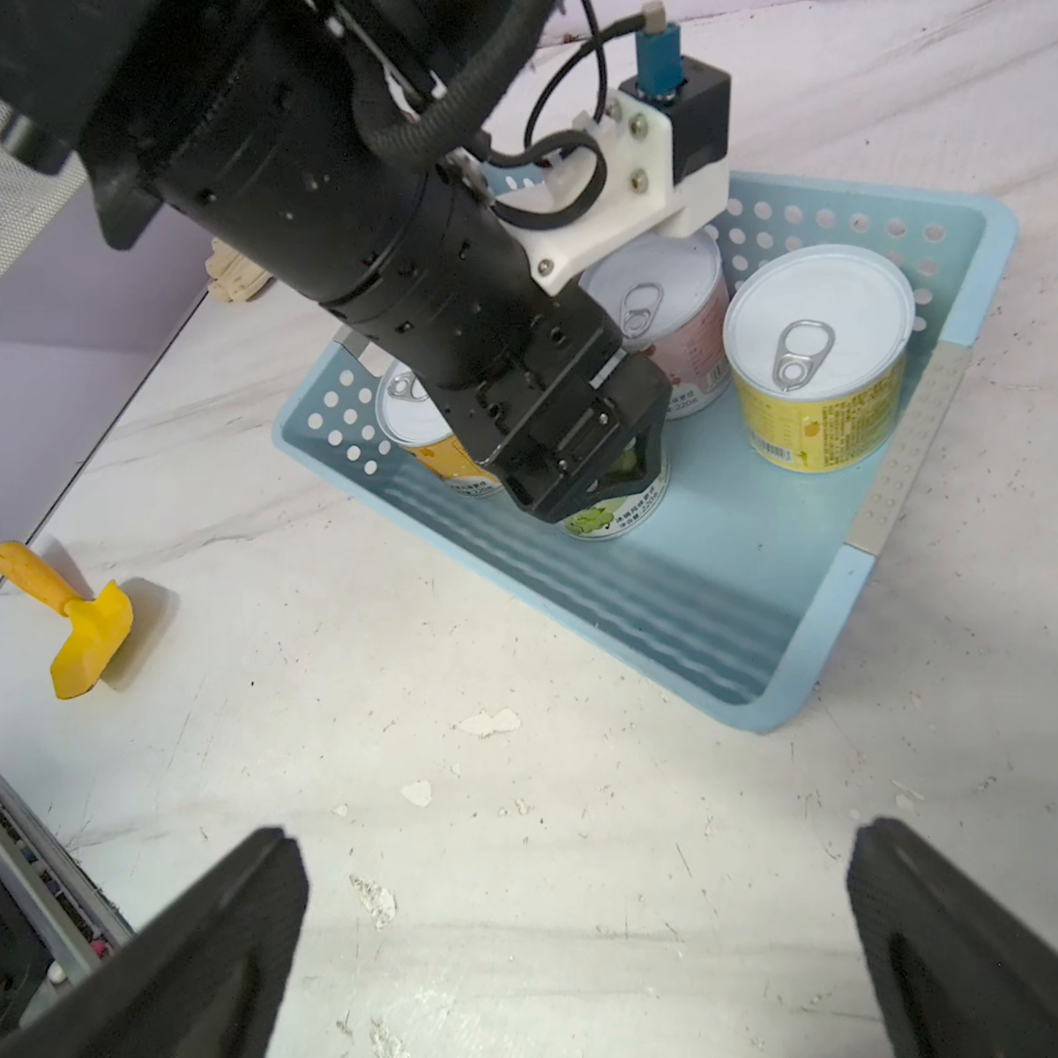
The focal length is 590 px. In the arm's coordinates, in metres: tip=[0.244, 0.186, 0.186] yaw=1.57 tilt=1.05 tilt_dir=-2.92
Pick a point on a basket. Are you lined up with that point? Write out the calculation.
Basket: at (724, 585)
Going straight down, the gripper lands at: (730, 883)
Offset right in the image ≈ 0.013 m
Offset up in the image ≈ 0.114 m
Image right, in the arm's axes = (cos(yaw), sin(yaw)) = (cos(1.57), sin(1.57)) = (0.001, 1.000)
Image up, in the arm's axes = (-sin(yaw), cos(yaw)) = (-1.000, 0.001)
Move = offset right × image right + offset up × image up = 0.013 × (0.001, 1.000) + 0.114 × (-1.000, 0.001) = (-0.114, 0.013) m
Target = tip + move = (0.244, 0.186) + (-0.114, 0.013) = (0.130, 0.199) m
Distance to move = √((-0.114)² + 0.013²) = 0.115 m
Lined up (within 0.02 m)? 0.115 ≥ 0.02, so no
